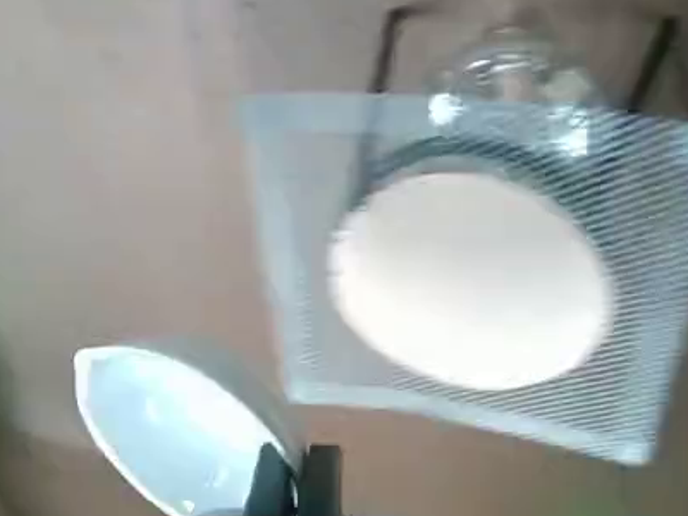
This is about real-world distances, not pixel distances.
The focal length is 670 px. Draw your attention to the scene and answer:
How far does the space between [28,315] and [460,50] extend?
0.400m

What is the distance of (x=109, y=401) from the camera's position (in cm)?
16.3

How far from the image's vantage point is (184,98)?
1.137 ft

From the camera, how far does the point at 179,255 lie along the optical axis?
421mm

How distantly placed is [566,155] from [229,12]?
0.201 metres

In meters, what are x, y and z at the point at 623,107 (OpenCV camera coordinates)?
(0.118, -0.063, 0.278)

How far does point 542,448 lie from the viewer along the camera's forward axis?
427 millimetres

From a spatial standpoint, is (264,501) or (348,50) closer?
(264,501)

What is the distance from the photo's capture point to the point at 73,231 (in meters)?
0.440

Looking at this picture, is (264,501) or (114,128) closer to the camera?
(264,501)

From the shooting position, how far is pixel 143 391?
163 mm

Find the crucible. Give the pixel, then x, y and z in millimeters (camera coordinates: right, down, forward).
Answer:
(178, 427), at (-41, 42, 165)

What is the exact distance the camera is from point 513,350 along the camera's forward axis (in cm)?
19.7

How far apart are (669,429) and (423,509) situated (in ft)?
0.665

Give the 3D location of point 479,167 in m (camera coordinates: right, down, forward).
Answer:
(0.035, -0.024, 0.174)

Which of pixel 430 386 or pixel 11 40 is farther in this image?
pixel 11 40

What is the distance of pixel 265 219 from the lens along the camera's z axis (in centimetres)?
20.5
